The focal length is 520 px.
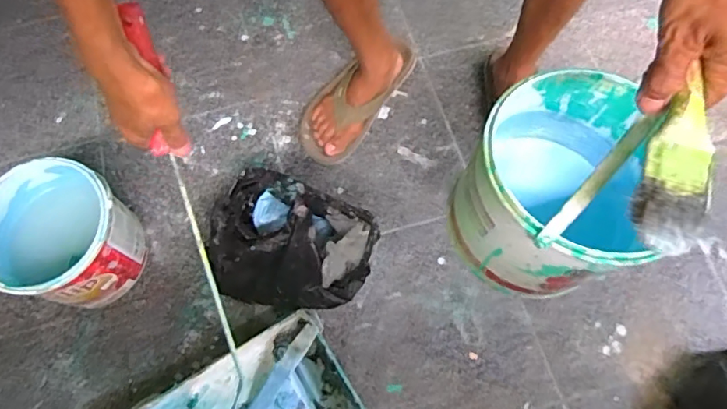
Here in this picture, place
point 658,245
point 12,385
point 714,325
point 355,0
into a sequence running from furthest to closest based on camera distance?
point 714,325, point 12,385, point 355,0, point 658,245

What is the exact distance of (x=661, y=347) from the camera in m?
0.868

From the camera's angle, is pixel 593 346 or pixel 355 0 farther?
pixel 593 346

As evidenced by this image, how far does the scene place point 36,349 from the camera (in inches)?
31.45

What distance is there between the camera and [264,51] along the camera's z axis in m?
0.988

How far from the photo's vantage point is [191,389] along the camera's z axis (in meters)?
0.755

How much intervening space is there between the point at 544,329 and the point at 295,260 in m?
0.415

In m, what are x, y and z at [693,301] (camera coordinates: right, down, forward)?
(0.507, 0.147, 0.895)

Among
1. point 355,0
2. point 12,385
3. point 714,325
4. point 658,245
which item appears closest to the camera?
point 658,245

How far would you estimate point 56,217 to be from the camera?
2.481ft

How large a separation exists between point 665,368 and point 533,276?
46.0 cm

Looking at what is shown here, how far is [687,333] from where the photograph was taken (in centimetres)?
87.3

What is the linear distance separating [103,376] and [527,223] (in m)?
0.682

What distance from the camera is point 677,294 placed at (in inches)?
35.16

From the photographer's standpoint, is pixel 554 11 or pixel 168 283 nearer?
pixel 554 11

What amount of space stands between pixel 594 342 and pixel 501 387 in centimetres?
16.3

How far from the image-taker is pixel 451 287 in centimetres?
87.0

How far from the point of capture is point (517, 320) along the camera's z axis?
0.861 metres

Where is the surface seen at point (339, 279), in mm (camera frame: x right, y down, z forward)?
(-34, 96, 699)

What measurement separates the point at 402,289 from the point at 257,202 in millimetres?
270

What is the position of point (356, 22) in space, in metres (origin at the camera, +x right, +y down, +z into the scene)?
(-0.011, -0.255, 0.715)

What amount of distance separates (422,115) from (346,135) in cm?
15.6

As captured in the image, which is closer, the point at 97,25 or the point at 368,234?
the point at 97,25
